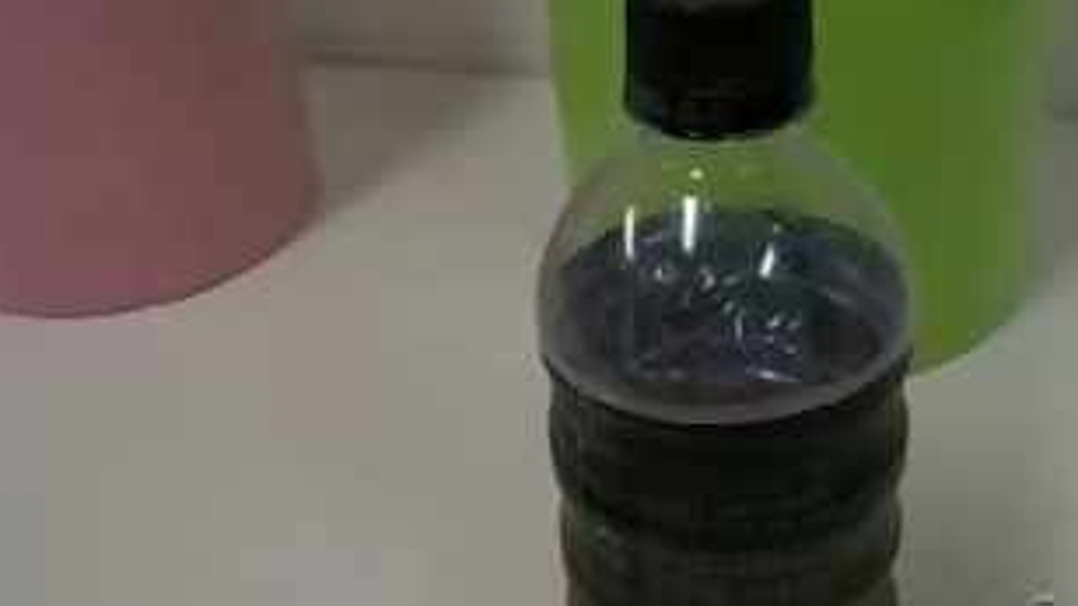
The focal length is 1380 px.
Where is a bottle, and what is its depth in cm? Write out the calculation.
Pixel: (726, 352)
Endpoints: (554, 394), (901, 394)
Apparent span = 901 - 554 = 347 px
Physical span ≈ 6.0 cm
Depth = focal length * physical span / apparent span = 1380 * 6.0 / 347 = 23.9 cm
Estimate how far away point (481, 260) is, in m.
0.504
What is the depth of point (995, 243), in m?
0.419
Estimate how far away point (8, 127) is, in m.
0.455
